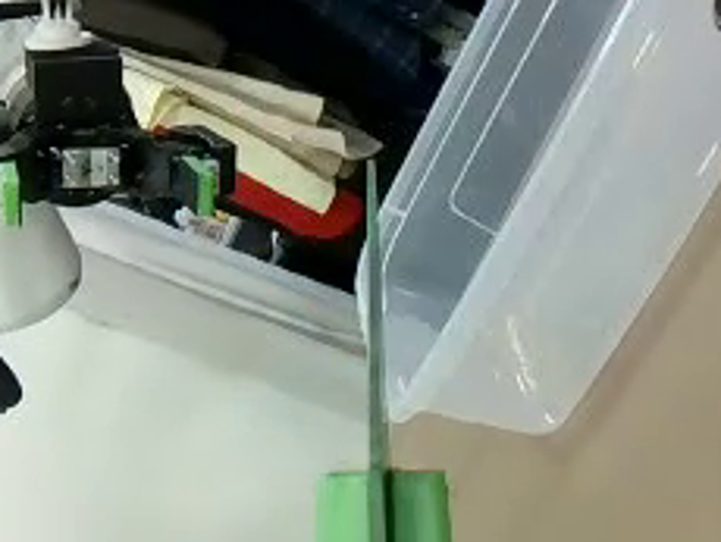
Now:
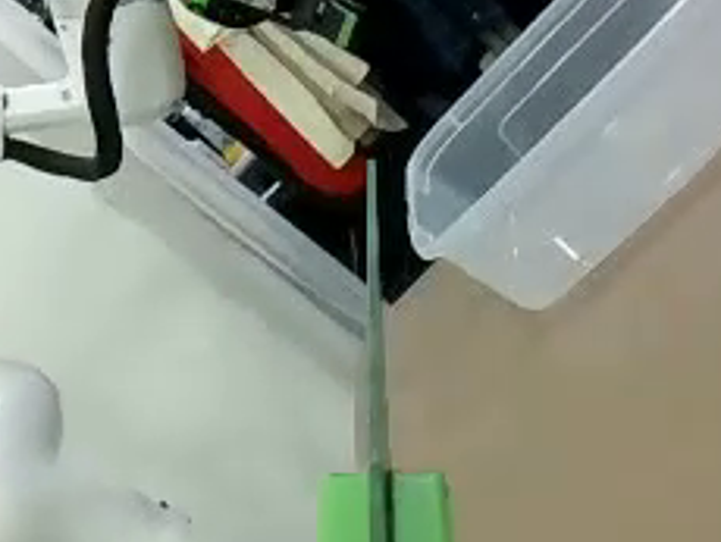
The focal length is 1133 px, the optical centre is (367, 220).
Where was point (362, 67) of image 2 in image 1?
[316, 103]
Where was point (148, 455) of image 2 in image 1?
out of view
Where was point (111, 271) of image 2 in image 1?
[121, 390]
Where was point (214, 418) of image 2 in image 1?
[274, 504]
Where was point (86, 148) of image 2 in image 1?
out of view
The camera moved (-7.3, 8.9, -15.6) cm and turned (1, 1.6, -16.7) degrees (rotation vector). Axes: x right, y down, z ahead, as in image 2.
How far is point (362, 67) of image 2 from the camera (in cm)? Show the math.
In image 1: (316, 103)
Lens distortion: small
With the camera's turn undone = (316, 103) rotated by (-1, -1.6, 16.7) degrees = (318, 108)
Shift in x = 318 - 362 = -44 px
Pixels from centre = 318 - 367 = -49 px
Depth = (focal length * move right - pixels from centre * move ahead) / shift = (1133 * (-7.3) - (-49) * (-15.6)) / (-44) = (-8270.9 - 764.4) / (-44) = -9035.3 / (-44) = 205.3 cm
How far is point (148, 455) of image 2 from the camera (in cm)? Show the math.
In image 1: out of view, so can't triangulate
Depth ~ 211.1 cm
